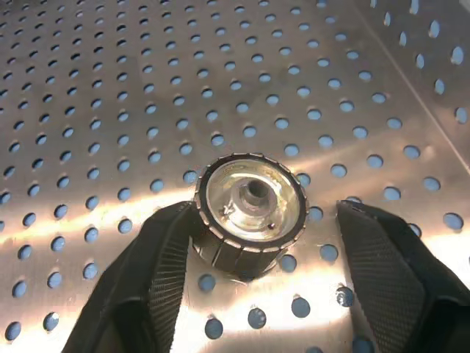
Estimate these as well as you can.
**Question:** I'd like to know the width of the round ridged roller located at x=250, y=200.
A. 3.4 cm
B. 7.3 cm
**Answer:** A. 3.4 cm

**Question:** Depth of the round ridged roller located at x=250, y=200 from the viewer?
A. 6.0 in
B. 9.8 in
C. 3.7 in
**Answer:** C. 3.7 in

